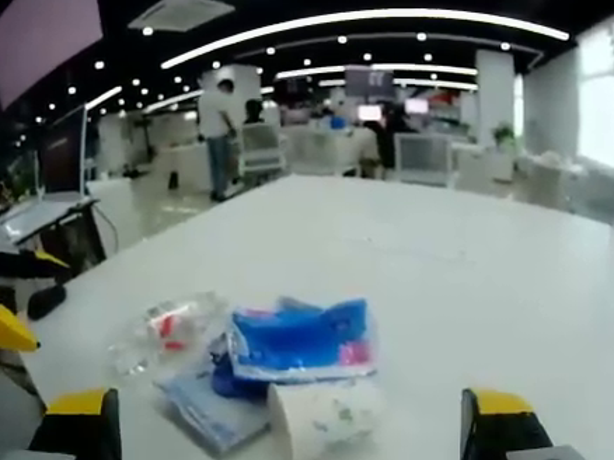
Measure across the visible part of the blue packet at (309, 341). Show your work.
Real size ≈ 13.9 cm
Endpoints: (227, 341), (370, 341)
Size in the image = 370 - 227 = 143 px
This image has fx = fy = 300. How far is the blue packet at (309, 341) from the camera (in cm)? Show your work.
Depth = focal length · real size / size in the image = 300 · 13.9 / 143 = 29.2 cm
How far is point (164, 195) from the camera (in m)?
4.447
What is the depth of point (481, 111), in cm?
395.0
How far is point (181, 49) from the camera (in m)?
3.927
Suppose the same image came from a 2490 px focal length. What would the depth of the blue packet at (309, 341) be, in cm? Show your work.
Depth = focal length · real size / size in the image = 2490 · 13.9 / 143 = 242.0 cm
